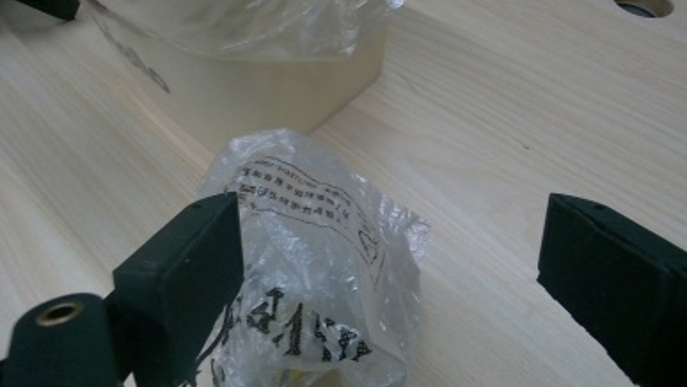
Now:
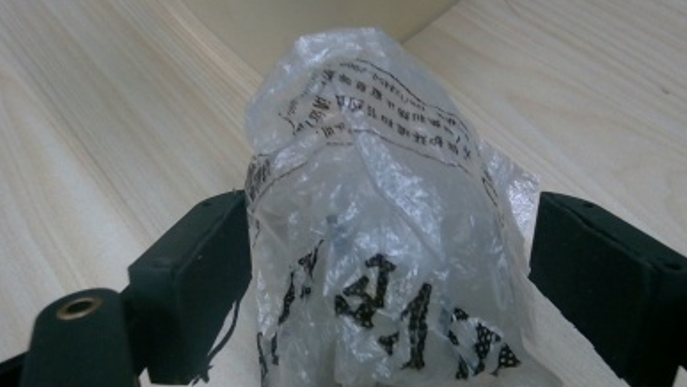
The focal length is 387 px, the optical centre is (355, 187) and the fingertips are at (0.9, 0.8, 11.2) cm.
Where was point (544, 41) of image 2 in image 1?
[436, 113]
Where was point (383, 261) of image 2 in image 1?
[276, 292]
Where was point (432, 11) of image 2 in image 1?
[347, 96]
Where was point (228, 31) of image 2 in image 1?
[185, 122]
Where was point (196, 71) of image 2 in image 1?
[159, 153]
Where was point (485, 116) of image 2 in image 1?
[391, 175]
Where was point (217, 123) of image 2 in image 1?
[178, 195]
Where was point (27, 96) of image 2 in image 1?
[14, 182]
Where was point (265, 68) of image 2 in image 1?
[216, 149]
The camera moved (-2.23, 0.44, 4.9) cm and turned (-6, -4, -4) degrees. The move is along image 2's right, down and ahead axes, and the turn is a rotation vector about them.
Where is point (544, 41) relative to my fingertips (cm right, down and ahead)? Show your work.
Match in image 1: (436, 113)
Lens distortion: small
Corrected for the turn = (436, 113) rotated by (6, 4, 4) degrees = (474, 75)
Disparity in x = 474 − 544 = -70 px
Pixels from centre = 474 − 355 = 119 px
Depth = (focal length × move right − pixels from centre × move ahead) ÷ disparity = (387 × (-2.23) − 119 × 4.9) ÷ (-70) = (-863.01 − 583.1) ÷ (-70) = -1446.11 ÷ (-70) = 20.7 cm
Right of the camera = (x − centre x) × depth ÷ focal length = (544 − 355) × 20.7 ÷ 387 = 10.1 cm
Down from the camera = (y − centre y) × depth ÷ focal length = (41 − 187) × 20.7 ÷ 387 = -7.8 cm
Offset = (right, down, depth) − fingertips = (10.1, -7.8, 20.7) − (0.9, 0.8, 11.2) = (9.2, -8.6, 9.5) cm
Is that point where the fingertips would close? no
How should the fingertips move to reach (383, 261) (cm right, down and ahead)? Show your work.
Match in image 1: (276, 292)
Lens distortion: small
Corrected for the turn = (276, 292) rotated by (6, 4, 4) degrees = (300, 244)
Disparity in x = 300 − 383 = -83 px
Pixels from centre = 300 − 355 = -55 px
Depth = (focal length × move right − pixels from centre × move ahead) ÷ disparity = (387 × (-2.23) − (-55) × 4.9) ÷ (-83) = (-863.01 − (-269.5)) ÷ (-83) = -593.51 ÷ (-83) = 7.2 cm
Right of the camera = (x − centre x) × depth ÷ focal length = (383 − 355) × 7.2 ÷ 387 = 0.5 cm
Down from the camera = (y − centre y) × depth ÷ focal length = (261 − 187) × 7.2 ÷ 387 = 1.4 cm
Offset = (right, down, depth) − fingertips = (0.5, 1.4, 7.2) − (0.9, 0.8, 11.2) = (-0.4, 0.6, -4.0) cm
Is that point where the fingertips would close? maybe
